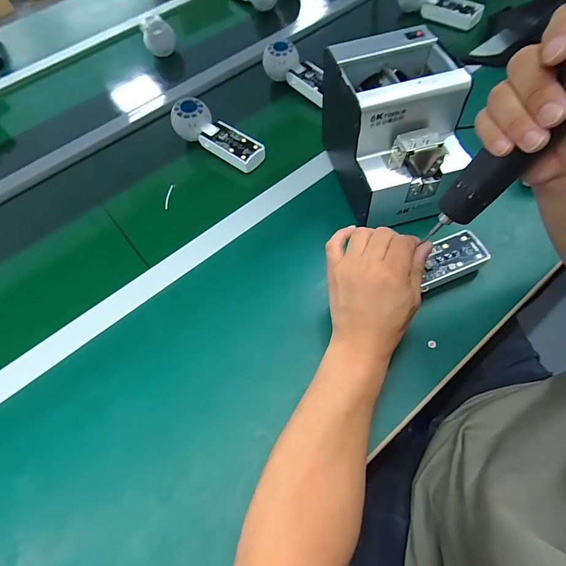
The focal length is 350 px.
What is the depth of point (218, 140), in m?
0.55
